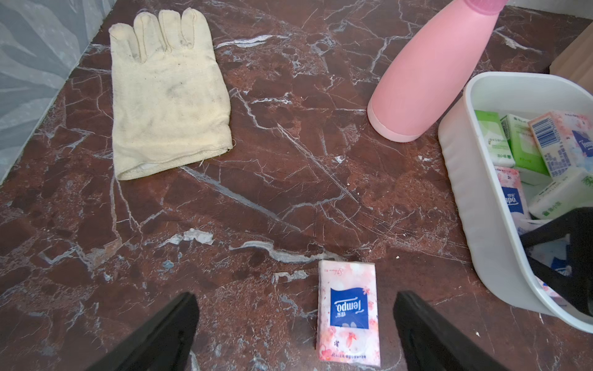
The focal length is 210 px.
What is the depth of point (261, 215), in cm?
23.3
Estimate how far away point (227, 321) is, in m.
0.197
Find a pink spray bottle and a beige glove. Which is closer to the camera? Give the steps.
Pink spray bottle: pixel (427, 75), depth ≈ 19.8 cm
Beige glove: pixel (171, 103), depth ≈ 26.5 cm
Depths: 19.8 < 26.5
Closer to the camera: pink spray bottle
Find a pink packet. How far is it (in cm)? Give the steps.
Pixel: (346, 313)
Edges: (317, 312), (377, 314)
Span in pixels = √((377 - 317)² + (314 - 312)²) = 60 px
Real span ≈ 5.1 cm
Depth = focal length · real span / span in pixels = 210 · 5.1 / 60 = 17.9 cm
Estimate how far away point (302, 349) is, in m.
0.193
